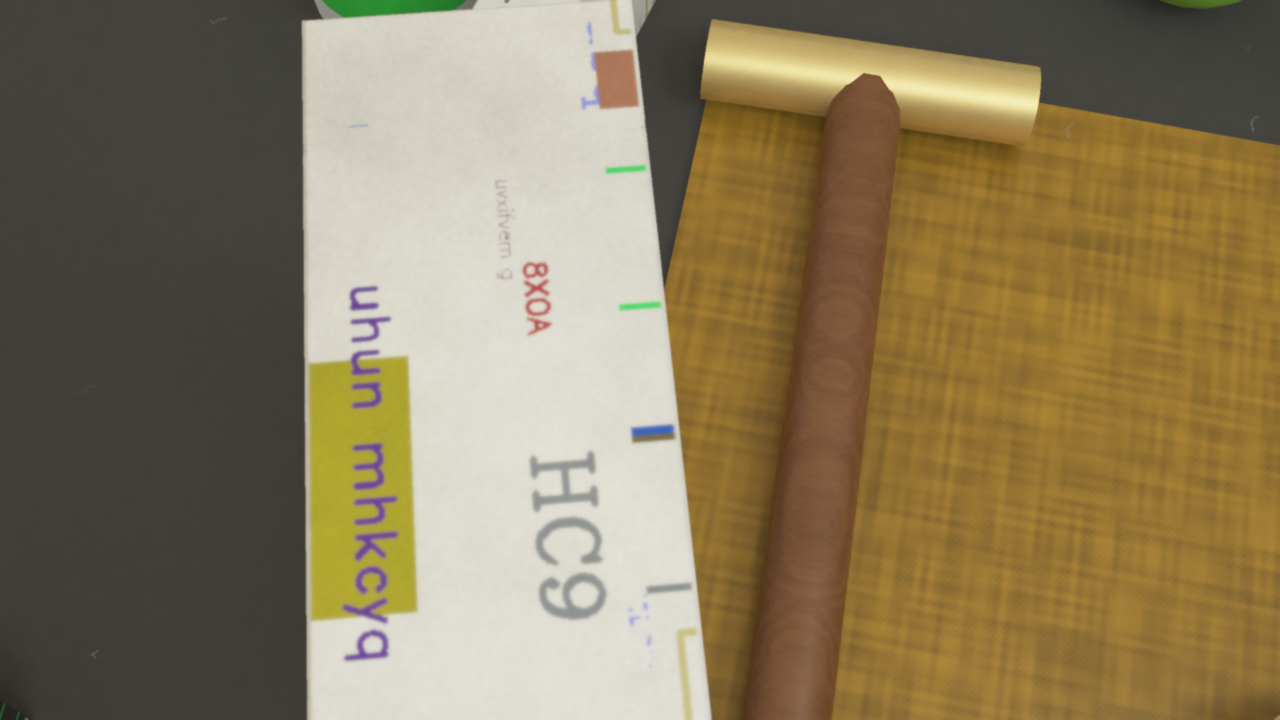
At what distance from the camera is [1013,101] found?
52.0 cm

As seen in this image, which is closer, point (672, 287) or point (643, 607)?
point (643, 607)

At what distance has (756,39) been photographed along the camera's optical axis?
52.6 centimetres

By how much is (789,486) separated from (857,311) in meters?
0.061

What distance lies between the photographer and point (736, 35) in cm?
52.6

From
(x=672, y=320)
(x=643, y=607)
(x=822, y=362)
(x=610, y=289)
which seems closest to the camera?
(x=643, y=607)

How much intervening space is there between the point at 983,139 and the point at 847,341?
3.93 inches

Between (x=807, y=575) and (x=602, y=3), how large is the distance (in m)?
0.209

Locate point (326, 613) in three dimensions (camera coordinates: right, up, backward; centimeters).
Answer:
(-4.9, -3.9, -24.7)

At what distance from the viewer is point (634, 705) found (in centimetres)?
24.2

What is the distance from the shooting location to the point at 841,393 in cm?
47.5

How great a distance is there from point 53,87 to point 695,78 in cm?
22.2

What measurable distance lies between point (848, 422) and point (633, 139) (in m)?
0.208

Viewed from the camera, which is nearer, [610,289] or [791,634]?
[610,289]

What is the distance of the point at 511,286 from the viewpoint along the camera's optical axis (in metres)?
0.271

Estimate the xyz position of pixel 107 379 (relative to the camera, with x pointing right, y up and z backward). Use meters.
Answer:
(-0.169, -0.006, -0.503)

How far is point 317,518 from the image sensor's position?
9.98 inches

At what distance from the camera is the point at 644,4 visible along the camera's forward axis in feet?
1.812

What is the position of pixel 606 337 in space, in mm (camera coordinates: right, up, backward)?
(-6, 4, -267)

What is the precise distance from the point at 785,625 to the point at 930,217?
0.517 feet

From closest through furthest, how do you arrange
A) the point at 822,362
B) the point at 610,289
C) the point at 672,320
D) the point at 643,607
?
the point at 643,607 → the point at 610,289 → the point at 822,362 → the point at 672,320

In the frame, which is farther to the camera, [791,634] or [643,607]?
[791,634]

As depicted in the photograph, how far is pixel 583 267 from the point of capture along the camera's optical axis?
273mm
